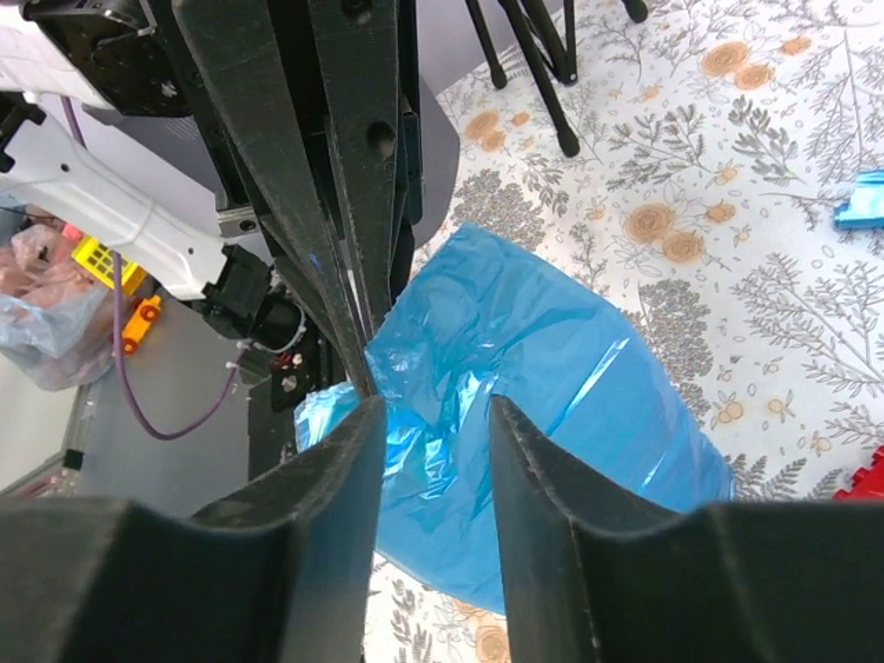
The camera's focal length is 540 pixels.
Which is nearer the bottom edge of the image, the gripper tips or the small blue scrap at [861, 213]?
the gripper tips

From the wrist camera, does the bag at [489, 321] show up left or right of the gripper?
right

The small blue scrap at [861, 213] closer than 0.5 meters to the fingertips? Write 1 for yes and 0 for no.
1

